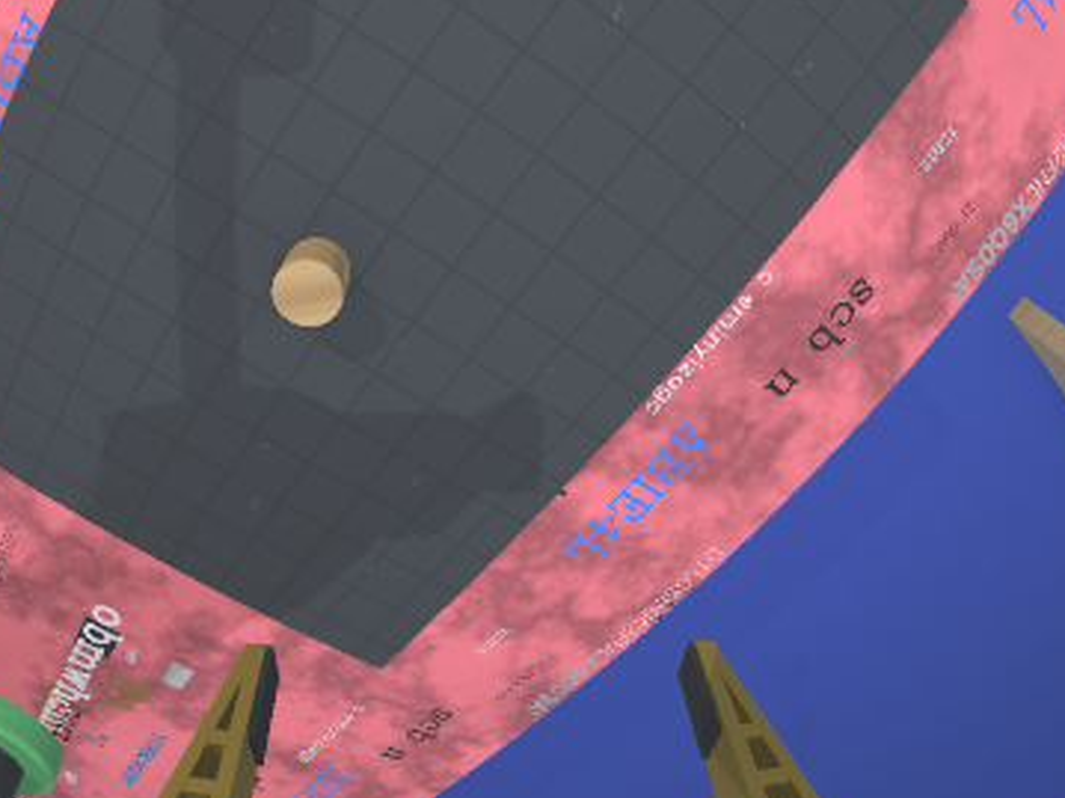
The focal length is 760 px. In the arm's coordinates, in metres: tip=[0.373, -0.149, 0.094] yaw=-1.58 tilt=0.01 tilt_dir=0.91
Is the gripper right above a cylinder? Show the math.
Cylinder: pixel (312, 283)
Where the gripper would land: (465, 345)
Offset right in the picture ≈ -0.046 m
Offset up in the picture ≈ 0.030 m
Picture right, in the arm's axes = (cos(yaw), sin(yaw)) = (cos(-1.58), sin(-1.58)) = (-0.009, -1.000)
Picture up, in the arm's axes = (-sin(yaw), cos(yaw)) = (1.000, -0.009)
Move = offset right × picture right + offset up × picture up = -0.046 × (-0.009, -1.000) + 0.030 × (1.000, -0.009) = (0.030, 0.046) m
Goal = tip + move = (0.373, -0.149) + (0.030, 0.046) = (0.403, -0.103) m
Length of the move = √(0.030² + 0.046²) = 0.055 m
Lined up (within 0.02 m)? 0.055 ≥ 0.02, so no
